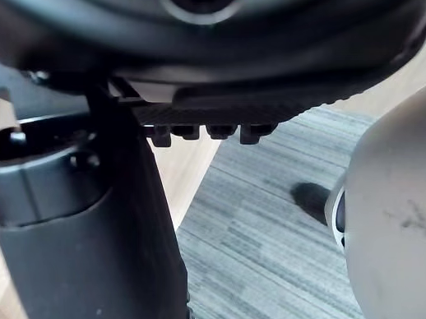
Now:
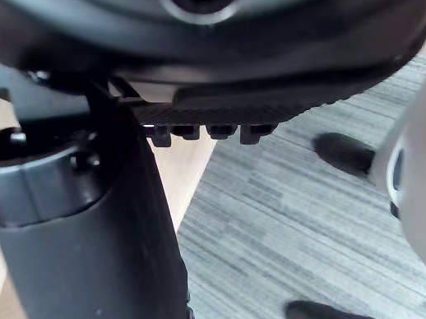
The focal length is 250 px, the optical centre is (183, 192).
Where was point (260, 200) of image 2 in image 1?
[239, 250]
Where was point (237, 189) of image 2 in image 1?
[216, 238]
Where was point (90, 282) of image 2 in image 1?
on the gripper
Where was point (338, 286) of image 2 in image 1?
out of view
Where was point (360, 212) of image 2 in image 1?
[338, 266]
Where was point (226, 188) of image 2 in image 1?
[205, 236]
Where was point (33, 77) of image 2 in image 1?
on the gripper
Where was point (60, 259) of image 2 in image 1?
on the gripper
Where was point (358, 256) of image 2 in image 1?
[339, 314]
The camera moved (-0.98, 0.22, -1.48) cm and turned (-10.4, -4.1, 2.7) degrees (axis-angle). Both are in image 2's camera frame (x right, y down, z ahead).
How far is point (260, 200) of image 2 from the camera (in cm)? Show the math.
In image 1: (239, 250)
Lens distortion: small
Without the rotation = (239, 250) rotated by (10.4, 4.1, -2.7) degrees = (258, 201)
Parallax in x = 258 - 260 = -2 px, too small to triangulate
Estimated depth ≈ 63.7 cm
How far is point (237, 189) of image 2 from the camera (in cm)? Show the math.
In image 1: (216, 238)
Lens distortion: small
Without the rotation = (216, 238) rotated by (10.4, 4.1, -2.7) degrees = (235, 190)
Parallax in x = 235 - 237 = -2 px, too small to triangulate
Estimated depth ≈ 66.0 cm
